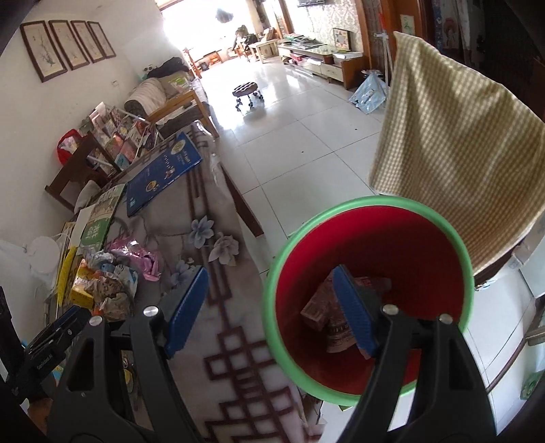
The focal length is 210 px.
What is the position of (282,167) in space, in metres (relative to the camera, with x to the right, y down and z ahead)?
(0.084, -0.338, 1.495)

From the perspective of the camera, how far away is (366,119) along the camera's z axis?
1.577m

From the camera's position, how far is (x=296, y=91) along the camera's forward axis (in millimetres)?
2234

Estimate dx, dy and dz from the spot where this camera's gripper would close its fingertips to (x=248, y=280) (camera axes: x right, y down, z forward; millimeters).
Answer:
(-34, 60, 165)

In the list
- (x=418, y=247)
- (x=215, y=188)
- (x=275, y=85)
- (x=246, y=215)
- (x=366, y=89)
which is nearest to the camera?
(x=418, y=247)

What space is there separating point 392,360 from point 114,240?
59.7 centimetres

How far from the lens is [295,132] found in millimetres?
1708

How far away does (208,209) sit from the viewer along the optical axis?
38.8cm

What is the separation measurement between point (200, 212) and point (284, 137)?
1.488 meters

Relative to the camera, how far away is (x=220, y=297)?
28.0 cm

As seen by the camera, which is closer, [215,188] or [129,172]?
[215,188]

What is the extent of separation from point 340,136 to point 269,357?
5.338ft

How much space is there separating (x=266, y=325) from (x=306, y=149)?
1511 millimetres

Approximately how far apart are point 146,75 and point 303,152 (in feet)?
9.861

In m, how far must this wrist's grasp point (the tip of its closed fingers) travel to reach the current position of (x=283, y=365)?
0.107

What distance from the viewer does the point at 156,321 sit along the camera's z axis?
0.217ft

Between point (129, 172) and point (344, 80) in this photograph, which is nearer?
point (129, 172)

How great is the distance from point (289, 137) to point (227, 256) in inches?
61.56

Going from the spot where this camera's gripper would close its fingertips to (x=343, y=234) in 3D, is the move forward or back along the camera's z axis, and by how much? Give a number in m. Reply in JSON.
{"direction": "forward", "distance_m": 0.153}

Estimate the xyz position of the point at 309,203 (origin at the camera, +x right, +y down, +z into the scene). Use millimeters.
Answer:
(233, -64, 1249)

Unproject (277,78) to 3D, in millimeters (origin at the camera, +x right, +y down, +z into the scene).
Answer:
(92, -2030, 2673)

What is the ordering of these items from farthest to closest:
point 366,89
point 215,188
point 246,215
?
1. point 366,89
2. point 246,215
3. point 215,188

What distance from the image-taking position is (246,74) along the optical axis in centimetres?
320.2

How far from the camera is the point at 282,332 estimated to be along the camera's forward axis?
18.9cm

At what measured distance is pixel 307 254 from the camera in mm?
270

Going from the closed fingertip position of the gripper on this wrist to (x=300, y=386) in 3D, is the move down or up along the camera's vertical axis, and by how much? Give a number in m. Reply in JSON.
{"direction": "down", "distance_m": 0.122}

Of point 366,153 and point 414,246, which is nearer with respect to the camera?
point 414,246
